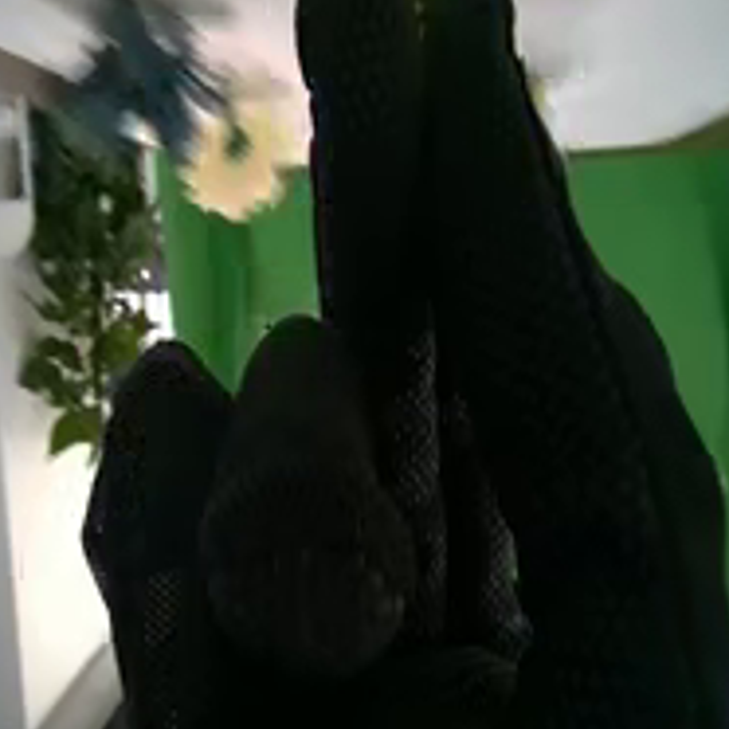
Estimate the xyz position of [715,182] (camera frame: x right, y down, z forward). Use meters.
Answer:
(0.886, -0.259, 1.179)

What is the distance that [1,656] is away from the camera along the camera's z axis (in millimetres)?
2399

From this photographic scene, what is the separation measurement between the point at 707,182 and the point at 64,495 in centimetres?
324.3

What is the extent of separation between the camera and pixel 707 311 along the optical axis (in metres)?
1.204

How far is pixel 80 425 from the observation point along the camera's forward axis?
2.600 m

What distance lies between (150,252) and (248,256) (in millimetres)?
1767

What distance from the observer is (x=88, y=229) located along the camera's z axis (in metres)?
2.528

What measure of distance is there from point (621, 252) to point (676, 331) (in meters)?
0.189

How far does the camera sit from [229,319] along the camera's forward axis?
1.326 metres

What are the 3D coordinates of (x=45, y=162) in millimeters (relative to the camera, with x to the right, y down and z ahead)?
(-1807, -643, 2395)

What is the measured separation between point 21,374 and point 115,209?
0.753 meters

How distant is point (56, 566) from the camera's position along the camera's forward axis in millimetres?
2615

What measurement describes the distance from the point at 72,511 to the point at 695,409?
10.495 ft

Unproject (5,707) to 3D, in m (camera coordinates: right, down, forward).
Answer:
(-2.116, 1.138, 2.426)

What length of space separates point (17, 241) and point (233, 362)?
1717 millimetres

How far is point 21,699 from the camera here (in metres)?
2.420

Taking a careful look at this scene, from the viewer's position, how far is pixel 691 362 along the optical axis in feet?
3.994

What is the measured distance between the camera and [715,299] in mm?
1199
